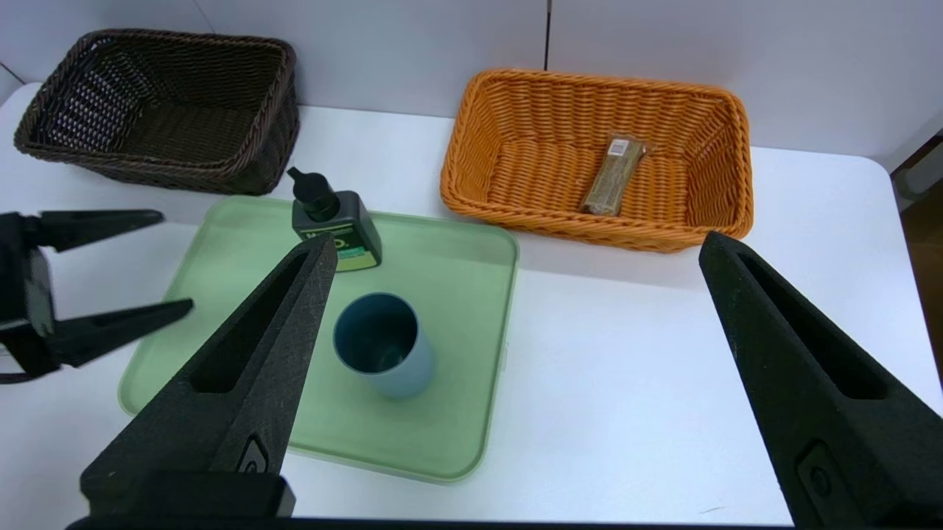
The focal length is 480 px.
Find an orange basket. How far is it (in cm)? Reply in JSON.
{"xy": [538, 120], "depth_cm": 57.5}
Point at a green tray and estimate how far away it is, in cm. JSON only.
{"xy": [417, 436], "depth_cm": 45.0}
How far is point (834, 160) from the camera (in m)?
0.567
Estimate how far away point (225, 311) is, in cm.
52.8
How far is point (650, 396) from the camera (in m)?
0.453
